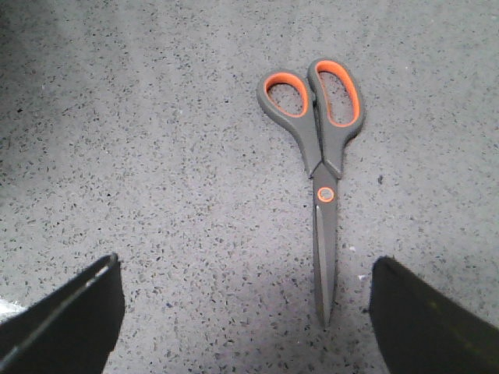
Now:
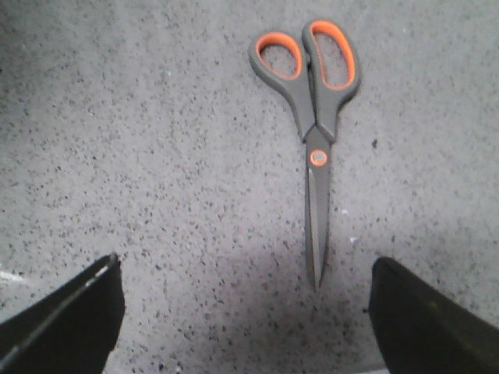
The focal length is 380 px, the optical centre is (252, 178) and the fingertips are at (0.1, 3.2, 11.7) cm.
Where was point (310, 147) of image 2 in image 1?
[317, 183]
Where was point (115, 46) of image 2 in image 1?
[129, 86]
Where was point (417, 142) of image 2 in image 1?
[422, 178]
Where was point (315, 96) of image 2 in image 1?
[321, 133]
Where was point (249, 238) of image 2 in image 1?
[258, 275]
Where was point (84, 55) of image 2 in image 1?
[100, 95]
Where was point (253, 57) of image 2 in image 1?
[261, 95]
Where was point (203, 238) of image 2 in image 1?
[213, 275]
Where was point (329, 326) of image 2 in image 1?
[339, 368]
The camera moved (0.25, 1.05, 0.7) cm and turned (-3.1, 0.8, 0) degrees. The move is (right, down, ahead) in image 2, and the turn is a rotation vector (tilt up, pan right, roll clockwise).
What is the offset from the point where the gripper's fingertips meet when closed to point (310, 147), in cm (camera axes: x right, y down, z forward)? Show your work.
In image 1: (317, 183)
Lens distortion: small, but there's too little parallax to triangulate reliably
Estimated depth ≈ 25.1 cm
Right of the camera = (x - centre x) · depth / focal length = (310 - 252) · 25.1 / 380 = 3.8 cm
Down from the camera = (y - centre y) · depth / focal length = (147 - 178) · 25.1 / 380 = -2.0 cm
Offset = (right, down, depth) - fingertips = (3.8, -2.0, 25.1) - (0.1, 3.2, 11.7) = (3.7, -5.2, 13.4) cm
If I closed now, would that point be between the fingertips? no
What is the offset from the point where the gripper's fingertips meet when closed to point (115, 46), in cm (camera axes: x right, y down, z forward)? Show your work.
In image 1: (129, 86)
Lens distortion: small
Without the rotation = (129, 86) rotated by (3.1, -0.8, 0) degrees = (121, 63)
Shift in y = 63 - 46 = 17 px
Pixels from centre = 63 - 178 = -115 px
Depth = (focal length · move down - pixels from centre · move ahead) / shift = (380 · 1.05 - (-115) · 0.7) / 17 = (399 - (-80.5)) / 17 = 479.5 / 17 = 28.2 cm
Right of the camera = (x - centre x) · depth / focal length = (115 - 252) · 28.2 / 380 = -10.2 cm
Down from the camera = (y - centre y) · depth / focal length = (46 - 178) · 28.2 / 380 = -9.8 cm
Offset = (right, down, depth) - fingertips = (-10.2, -9.8, 28.2) - (0.1, 3.2, 11.7) = (-10.3, -13.0, 16.5) cm
If I closed now, would that point be between the fingertips? no
